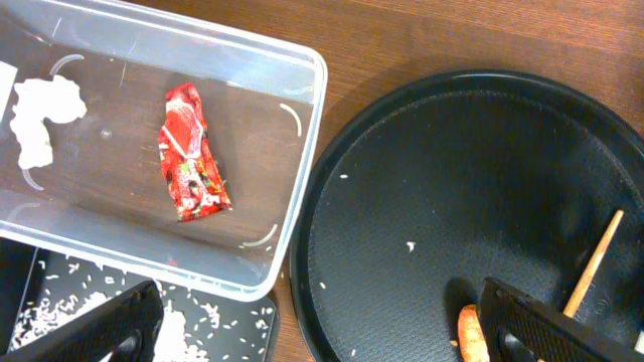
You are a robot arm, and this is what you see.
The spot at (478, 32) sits 33.9 cm from the camera.
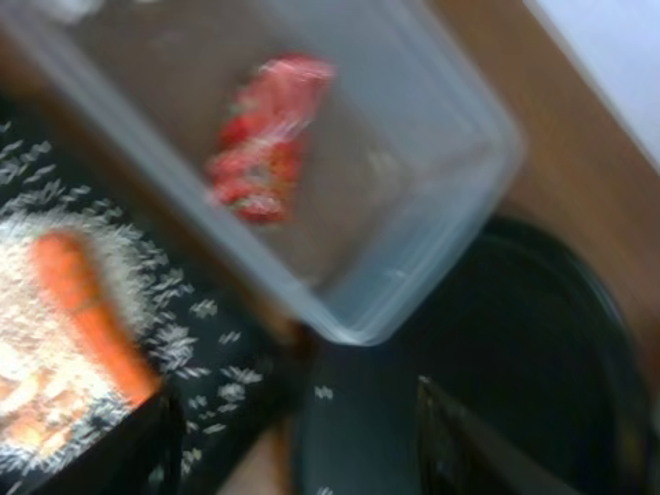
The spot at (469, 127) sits 31.3 cm from the camera.
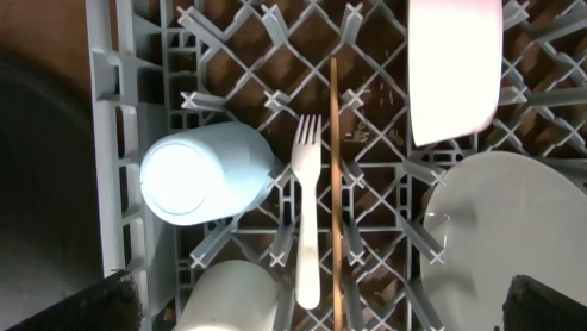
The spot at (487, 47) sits 20.0 cm from the camera.
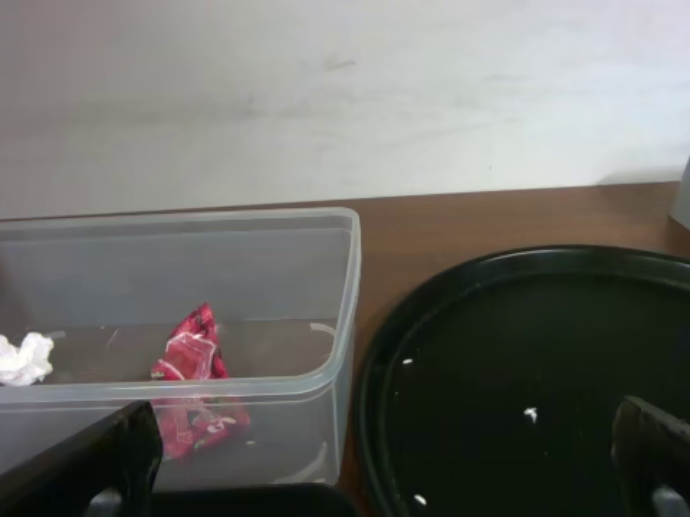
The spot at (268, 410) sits 21.8 cm from the camera.
